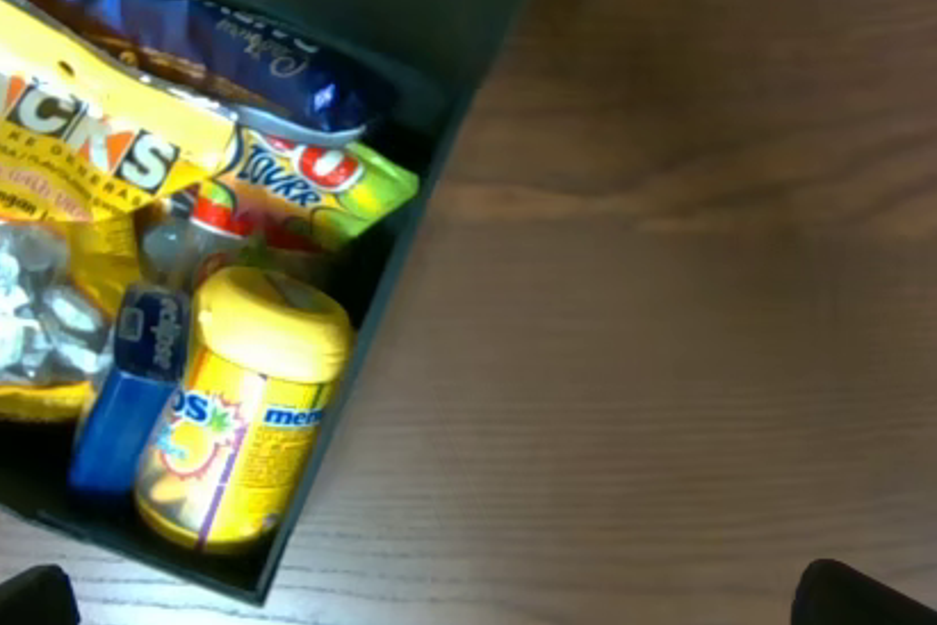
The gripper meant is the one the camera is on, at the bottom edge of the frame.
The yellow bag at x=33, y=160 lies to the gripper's left.
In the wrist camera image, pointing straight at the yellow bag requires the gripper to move up.
